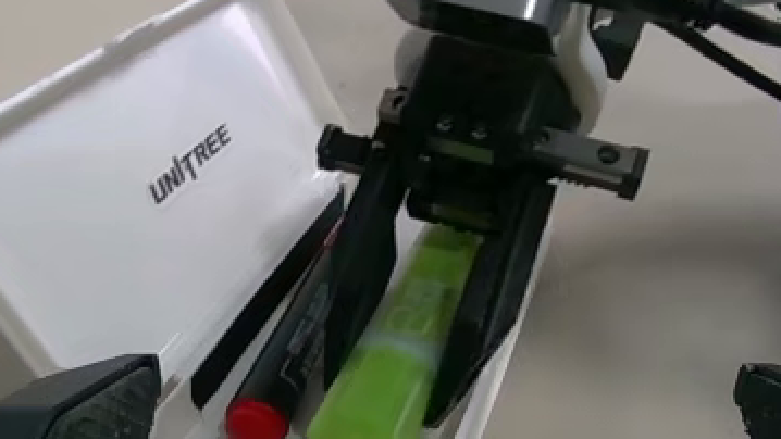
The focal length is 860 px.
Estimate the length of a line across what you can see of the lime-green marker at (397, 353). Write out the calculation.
True span ≈ 2.4 cm
Endpoints: (361, 337), (436, 370)
Apparent span = √((436 - 361)² + (370 - 337)²) = 82 px
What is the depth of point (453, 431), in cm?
23.3
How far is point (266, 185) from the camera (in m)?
0.299
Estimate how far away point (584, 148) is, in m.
0.229
